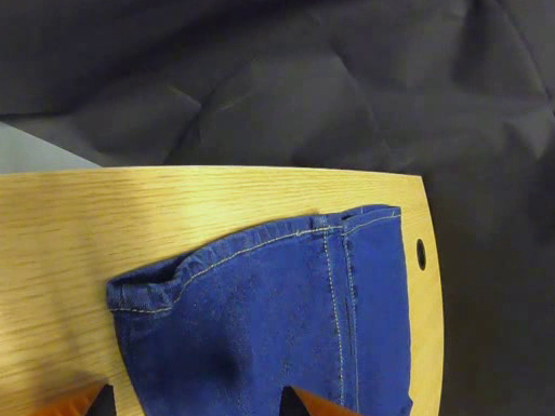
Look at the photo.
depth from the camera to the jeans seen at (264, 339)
approximately 0.216 m
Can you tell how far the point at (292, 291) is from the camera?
approximately 0.251 m
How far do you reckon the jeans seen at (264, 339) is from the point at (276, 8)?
approximately 0.550 m
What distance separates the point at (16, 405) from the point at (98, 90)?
approximately 0.739 m
